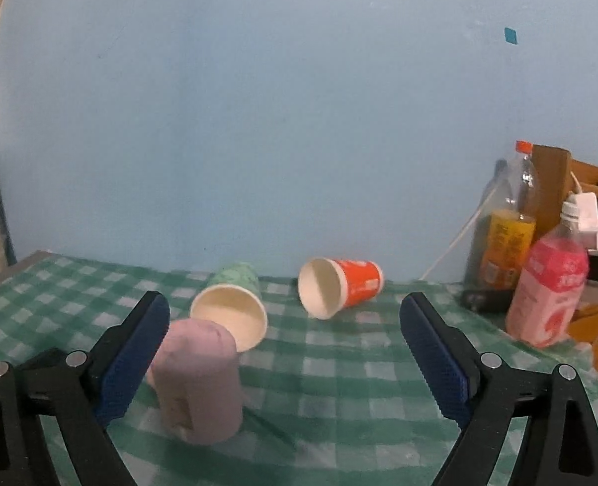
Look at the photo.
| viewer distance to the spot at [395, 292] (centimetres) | 48 |
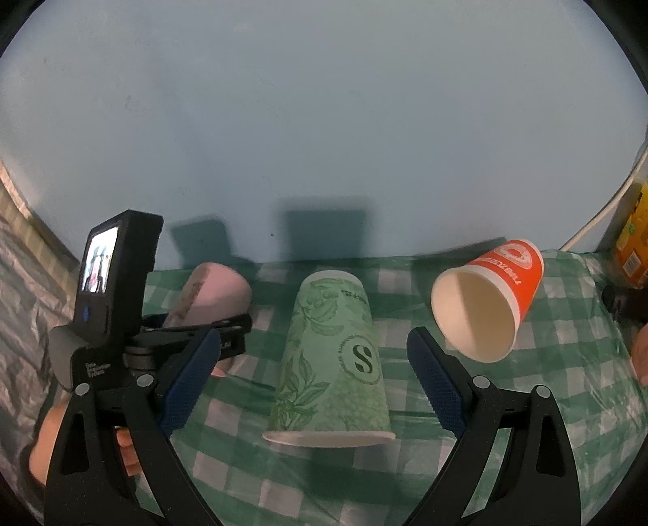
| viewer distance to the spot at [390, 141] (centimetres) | 17 |
